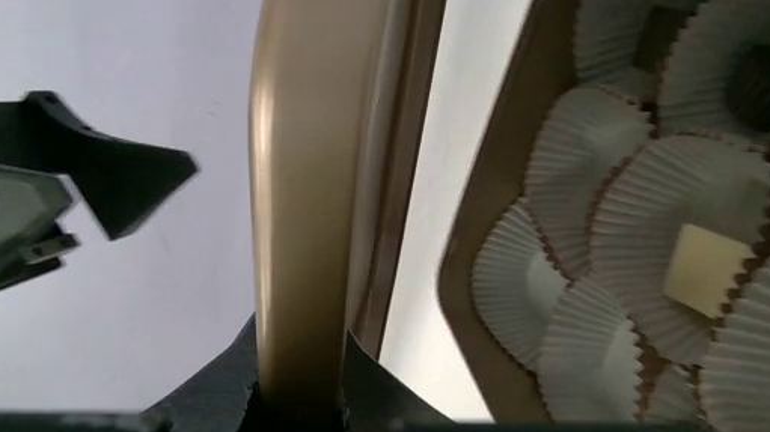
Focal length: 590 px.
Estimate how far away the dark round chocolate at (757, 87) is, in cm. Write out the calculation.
True size: about 2.7 cm
Endpoints: (757, 45), (757, 130)
Size in the image = 130 - 45 = 85 px
Depth = focal length * true size / size in the image = 590 * 2.7 / 85 = 18.7 cm
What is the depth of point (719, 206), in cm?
19.7
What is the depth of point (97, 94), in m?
0.623
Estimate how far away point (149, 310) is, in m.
0.791
